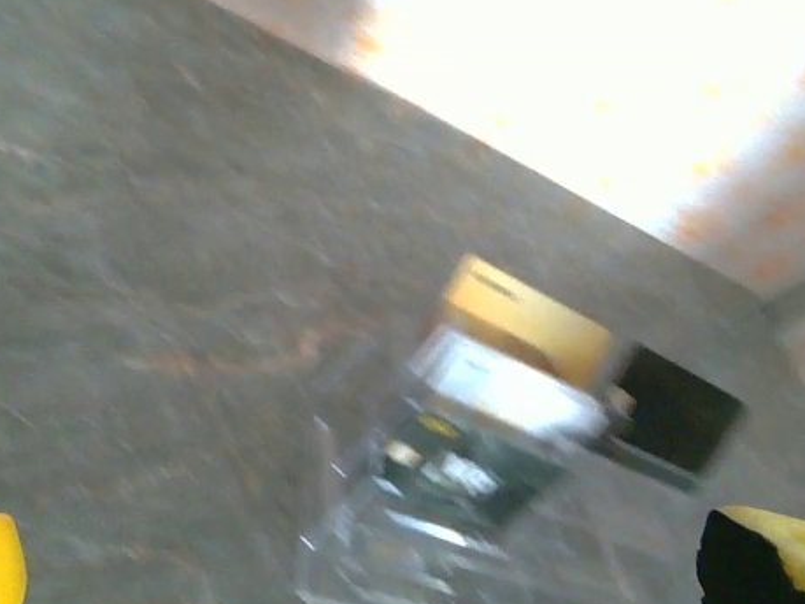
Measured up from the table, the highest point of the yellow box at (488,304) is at 11 cm.
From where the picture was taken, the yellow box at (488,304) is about 29 cm away.
